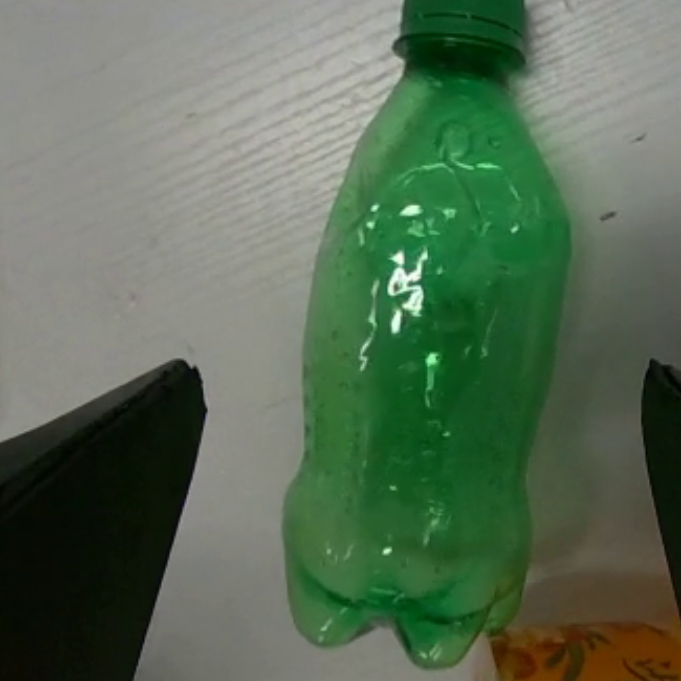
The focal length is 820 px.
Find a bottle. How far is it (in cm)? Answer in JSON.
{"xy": [443, 260], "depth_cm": 17.7}
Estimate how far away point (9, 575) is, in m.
0.09
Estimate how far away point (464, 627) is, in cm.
18.6
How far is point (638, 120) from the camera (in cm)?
21.3
